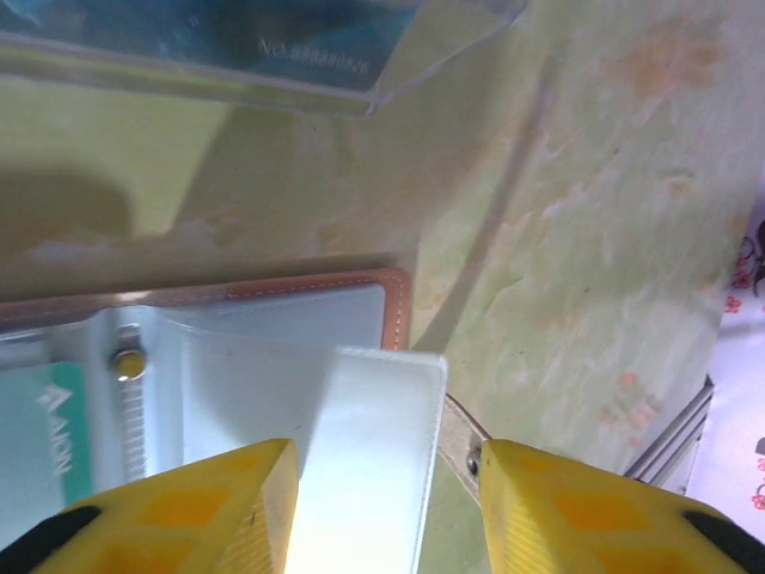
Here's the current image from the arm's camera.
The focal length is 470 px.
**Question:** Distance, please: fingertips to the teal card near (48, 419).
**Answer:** 6.2cm

